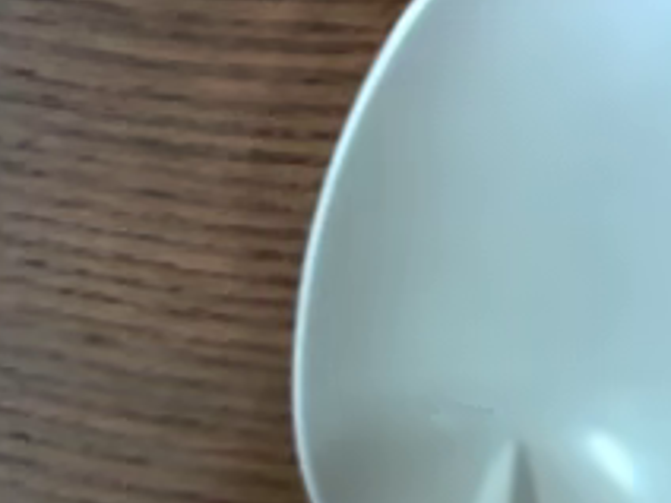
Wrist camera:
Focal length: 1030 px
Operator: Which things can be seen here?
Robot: A pale, glossy dish-like object and a brown wood-grain surface are in view.
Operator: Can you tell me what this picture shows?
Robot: It shows a close-up of part of a smooth, pale, glossy object with a curved rim, like a plate or bowl, on a brown wood-grain surface.
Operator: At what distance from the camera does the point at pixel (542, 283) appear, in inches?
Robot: 3.2 inches
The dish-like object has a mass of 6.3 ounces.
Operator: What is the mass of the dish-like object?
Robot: 6.3 ounces
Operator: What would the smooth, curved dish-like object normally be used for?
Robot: It looks like a plate or bowl, which is normally used for holding or serving food.
